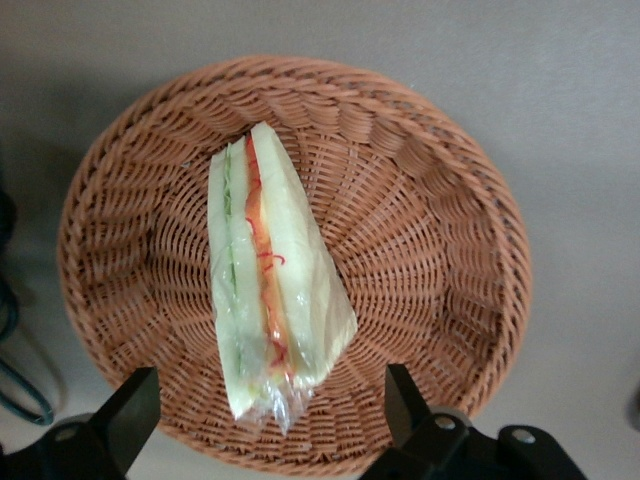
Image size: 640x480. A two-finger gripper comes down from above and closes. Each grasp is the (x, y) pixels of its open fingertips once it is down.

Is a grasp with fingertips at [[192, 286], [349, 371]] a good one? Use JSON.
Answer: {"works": false, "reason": "slips"}

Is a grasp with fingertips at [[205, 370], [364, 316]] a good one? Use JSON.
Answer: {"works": true}

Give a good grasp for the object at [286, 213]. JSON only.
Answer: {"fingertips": [[195, 342], [350, 306]]}

